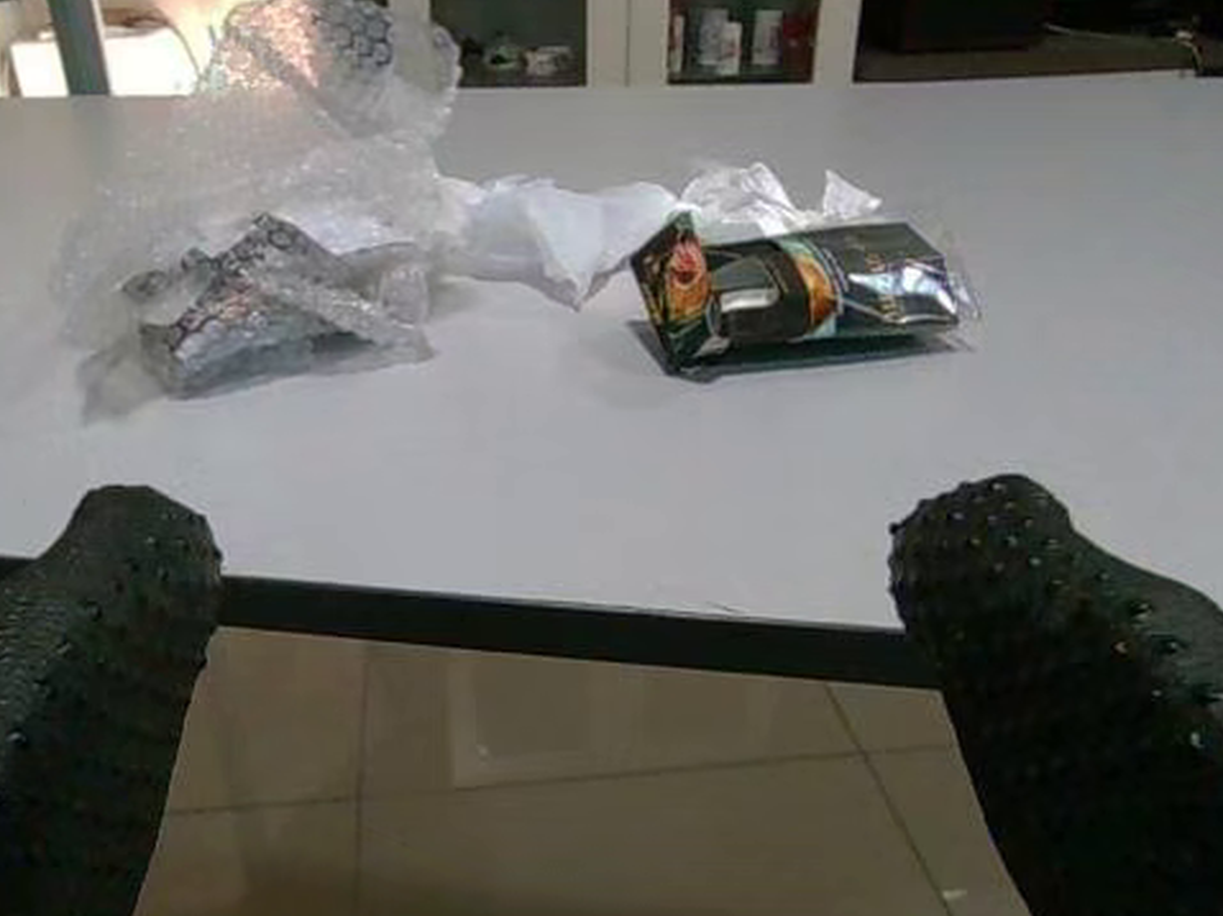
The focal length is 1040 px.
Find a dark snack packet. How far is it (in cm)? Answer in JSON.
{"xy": [799, 290], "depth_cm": 31.1}
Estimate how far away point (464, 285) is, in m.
0.39
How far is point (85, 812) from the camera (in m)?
0.07
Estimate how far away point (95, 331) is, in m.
0.33
